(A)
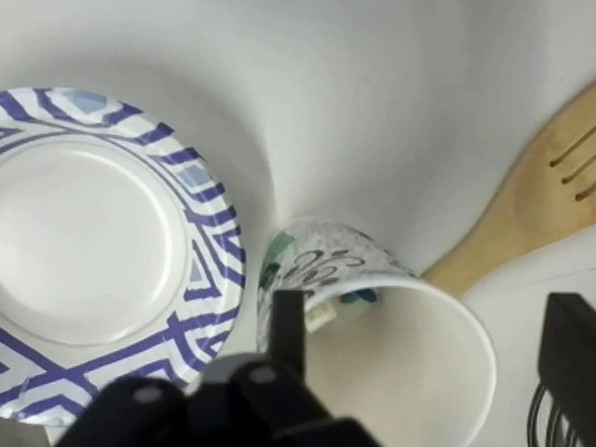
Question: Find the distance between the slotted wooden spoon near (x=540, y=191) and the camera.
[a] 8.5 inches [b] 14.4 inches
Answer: b

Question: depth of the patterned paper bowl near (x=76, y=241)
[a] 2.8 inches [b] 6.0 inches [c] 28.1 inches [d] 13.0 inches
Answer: d

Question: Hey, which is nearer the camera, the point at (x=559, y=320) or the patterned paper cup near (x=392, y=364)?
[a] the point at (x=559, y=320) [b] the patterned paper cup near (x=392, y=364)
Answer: a

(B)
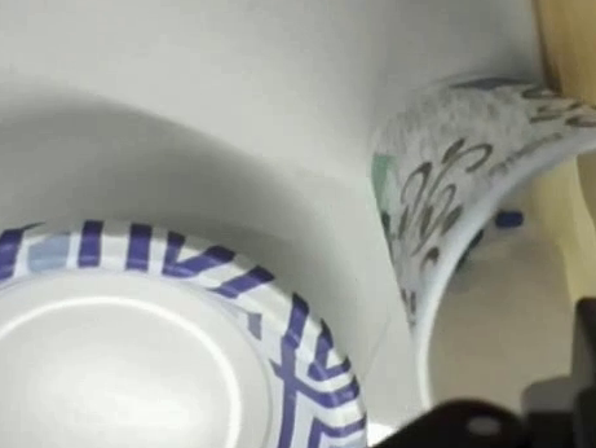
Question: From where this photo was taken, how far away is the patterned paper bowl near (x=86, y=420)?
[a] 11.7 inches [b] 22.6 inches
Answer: a

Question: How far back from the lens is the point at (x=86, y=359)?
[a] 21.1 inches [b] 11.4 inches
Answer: b

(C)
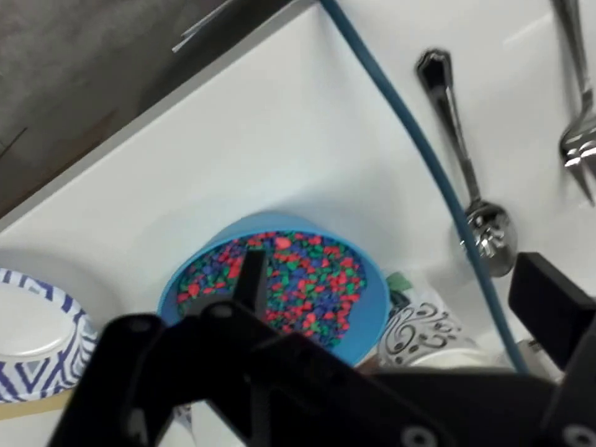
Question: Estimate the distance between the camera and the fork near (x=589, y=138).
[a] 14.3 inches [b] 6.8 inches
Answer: a

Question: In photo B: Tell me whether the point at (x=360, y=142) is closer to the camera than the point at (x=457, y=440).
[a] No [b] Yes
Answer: a

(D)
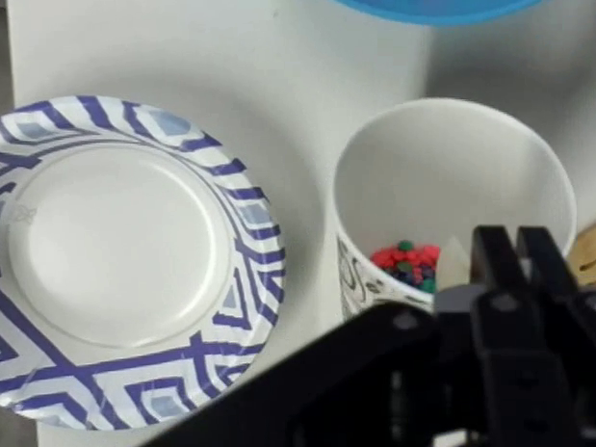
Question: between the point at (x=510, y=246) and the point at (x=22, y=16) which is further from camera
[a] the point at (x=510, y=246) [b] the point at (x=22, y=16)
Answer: b

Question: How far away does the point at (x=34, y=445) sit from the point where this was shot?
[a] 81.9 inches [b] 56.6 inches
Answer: b

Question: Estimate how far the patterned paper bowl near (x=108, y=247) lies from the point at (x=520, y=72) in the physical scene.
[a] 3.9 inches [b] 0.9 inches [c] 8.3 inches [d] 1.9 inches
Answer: c

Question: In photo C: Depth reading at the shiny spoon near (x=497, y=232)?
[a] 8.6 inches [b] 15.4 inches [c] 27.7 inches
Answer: b

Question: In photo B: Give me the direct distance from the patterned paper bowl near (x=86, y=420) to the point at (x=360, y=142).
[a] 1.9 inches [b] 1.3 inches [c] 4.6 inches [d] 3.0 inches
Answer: c

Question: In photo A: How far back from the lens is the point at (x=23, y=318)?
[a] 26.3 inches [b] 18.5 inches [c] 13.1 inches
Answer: c

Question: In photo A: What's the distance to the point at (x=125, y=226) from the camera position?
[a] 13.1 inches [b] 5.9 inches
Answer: a

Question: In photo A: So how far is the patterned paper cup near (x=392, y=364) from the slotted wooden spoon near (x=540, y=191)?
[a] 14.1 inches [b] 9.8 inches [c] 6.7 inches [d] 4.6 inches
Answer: d

